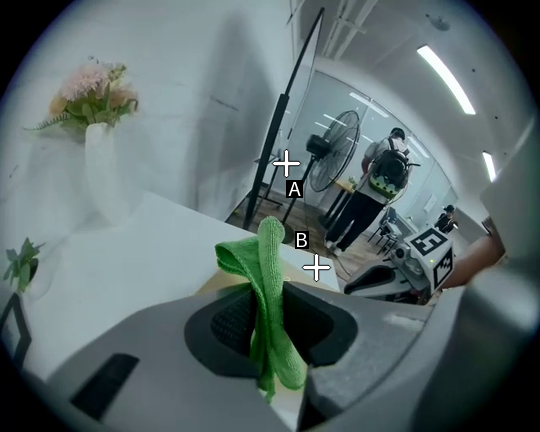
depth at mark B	283 mm.
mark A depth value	2392 mm.
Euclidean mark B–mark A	2429 mm.
